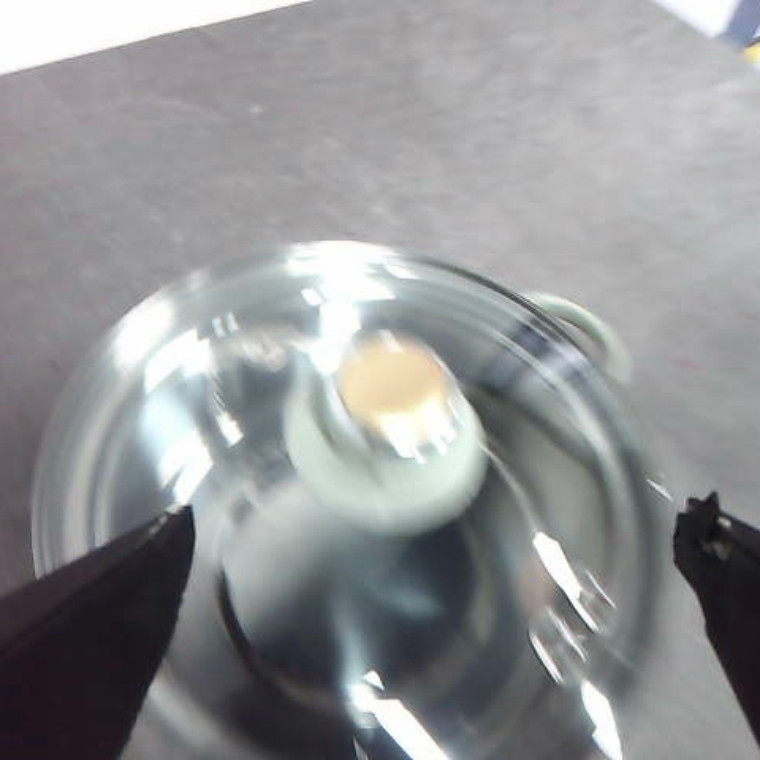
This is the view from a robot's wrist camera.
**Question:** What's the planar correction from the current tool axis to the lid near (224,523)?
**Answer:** left by 10.2 cm, down by 11.1 cm

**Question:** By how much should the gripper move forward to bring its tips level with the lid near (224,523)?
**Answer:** roughly 18.1 cm

